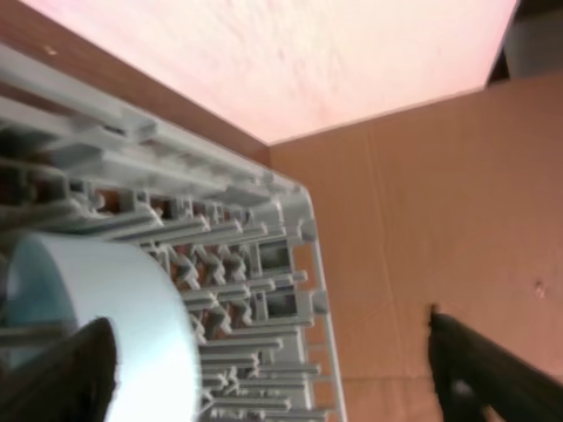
1. For this image, is the camera closer to the point at (326, 96) or not, when compared with the point at (80, 144)?
1: No 2: Yes
1
2. Find which of the point at (60, 354) and the point at (502, 266) lies farther from the camera.
1: the point at (502, 266) 2: the point at (60, 354)
1
3. What is the Euclidean distance between the point at (502, 266) and the point at (80, 144)?
1: 39.0 cm 2: 55.5 cm
2
4. Along the viewing direction, how far away is the point at (378, 205)?
1: 39.4 cm 2: 61.5 cm
2
5. farther from camera: the point at (325, 348) or the point at (334, 253)?
1: the point at (334, 253) 2: the point at (325, 348)
1
